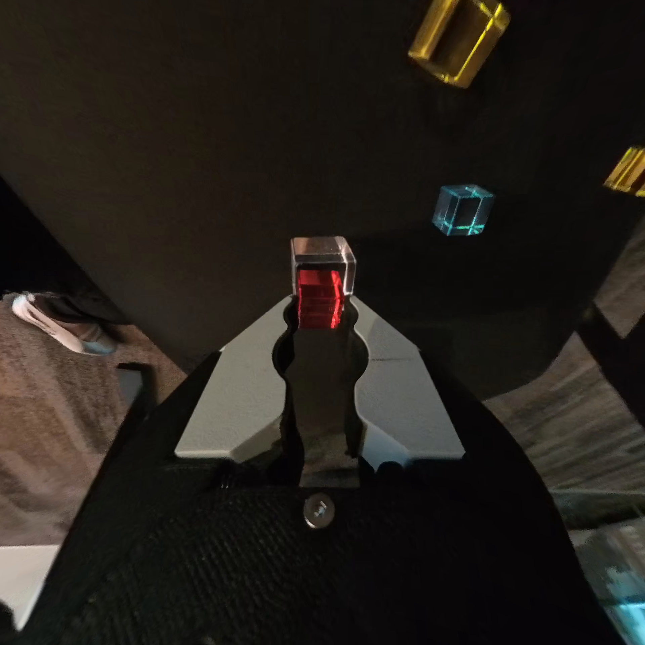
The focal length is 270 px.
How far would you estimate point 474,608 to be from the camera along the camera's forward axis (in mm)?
39

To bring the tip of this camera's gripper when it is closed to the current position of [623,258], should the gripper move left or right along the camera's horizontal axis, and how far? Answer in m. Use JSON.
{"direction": "right", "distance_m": 0.873}

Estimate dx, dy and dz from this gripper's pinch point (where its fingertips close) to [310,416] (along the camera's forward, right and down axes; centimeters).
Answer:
(19.5, -1.5, 13.4)

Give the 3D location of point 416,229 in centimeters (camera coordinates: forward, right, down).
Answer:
(19.9, 6.9, -6.9)

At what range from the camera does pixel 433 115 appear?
0.152m

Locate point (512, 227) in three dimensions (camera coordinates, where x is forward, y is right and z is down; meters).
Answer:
(0.207, 0.145, -0.073)

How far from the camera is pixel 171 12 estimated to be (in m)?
0.116

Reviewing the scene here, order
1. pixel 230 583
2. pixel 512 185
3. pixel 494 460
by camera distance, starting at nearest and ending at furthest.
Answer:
pixel 230 583 < pixel 494 460 < pixel 512 185

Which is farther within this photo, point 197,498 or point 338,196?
point 338,196

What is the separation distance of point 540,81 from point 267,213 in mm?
169

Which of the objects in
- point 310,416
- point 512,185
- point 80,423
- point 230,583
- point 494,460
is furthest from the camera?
point 80,423

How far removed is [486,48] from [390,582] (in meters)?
0.193

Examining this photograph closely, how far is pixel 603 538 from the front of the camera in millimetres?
3345

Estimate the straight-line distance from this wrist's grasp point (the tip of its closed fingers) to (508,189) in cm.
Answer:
15.4

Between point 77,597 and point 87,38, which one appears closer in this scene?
point 77,597

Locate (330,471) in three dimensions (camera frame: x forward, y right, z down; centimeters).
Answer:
(170.9, 5.2, 94.1)

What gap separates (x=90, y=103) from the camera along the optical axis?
0.444 ft

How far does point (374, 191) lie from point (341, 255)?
54 millimetres

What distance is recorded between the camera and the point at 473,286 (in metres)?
0.239

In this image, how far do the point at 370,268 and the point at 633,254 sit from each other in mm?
1033

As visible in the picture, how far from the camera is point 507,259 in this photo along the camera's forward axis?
0.740 ft

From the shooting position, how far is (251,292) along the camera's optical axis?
0.729 feet

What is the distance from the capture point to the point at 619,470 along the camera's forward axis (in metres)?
2.230

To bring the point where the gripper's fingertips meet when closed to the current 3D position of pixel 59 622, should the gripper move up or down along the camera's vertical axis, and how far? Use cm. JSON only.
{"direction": "down", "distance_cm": 5.9}

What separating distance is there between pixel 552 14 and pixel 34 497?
267.9cm

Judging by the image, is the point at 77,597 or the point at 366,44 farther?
the point at 366,44
